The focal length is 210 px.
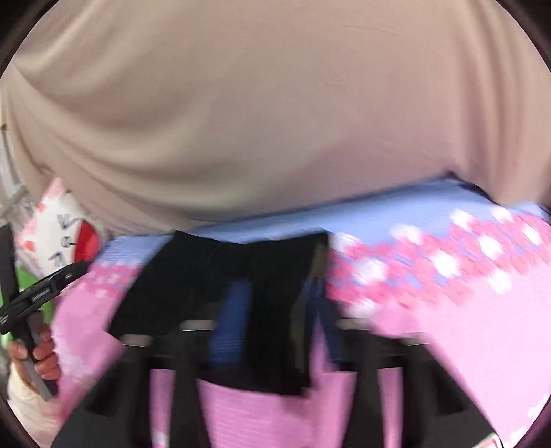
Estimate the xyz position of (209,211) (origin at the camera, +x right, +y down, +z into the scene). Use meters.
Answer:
(-0.109, -0.034, 0.340)

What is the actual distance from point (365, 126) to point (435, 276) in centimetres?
18.3

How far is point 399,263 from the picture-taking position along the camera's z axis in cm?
22.3

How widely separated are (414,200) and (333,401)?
289 mm

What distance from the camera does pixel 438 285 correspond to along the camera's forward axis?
0.182 meters

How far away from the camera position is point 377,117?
176mm

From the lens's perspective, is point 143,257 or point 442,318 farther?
point 143,257

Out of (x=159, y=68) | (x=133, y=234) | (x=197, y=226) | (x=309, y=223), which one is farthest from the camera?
(x=133, y=234)

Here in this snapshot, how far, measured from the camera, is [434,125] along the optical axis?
0.556 feet

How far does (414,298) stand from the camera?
0.609 feet

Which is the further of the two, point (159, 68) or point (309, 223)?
point (309, 223)

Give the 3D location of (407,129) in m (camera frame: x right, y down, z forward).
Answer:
(0.144, -0.113, 0.181)

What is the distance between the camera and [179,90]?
0.548 feet

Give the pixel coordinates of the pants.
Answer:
[224, 276]

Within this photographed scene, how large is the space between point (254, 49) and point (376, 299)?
275 millimetres

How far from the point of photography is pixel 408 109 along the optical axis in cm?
16.2

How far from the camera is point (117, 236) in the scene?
0.633m

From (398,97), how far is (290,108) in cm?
11.2
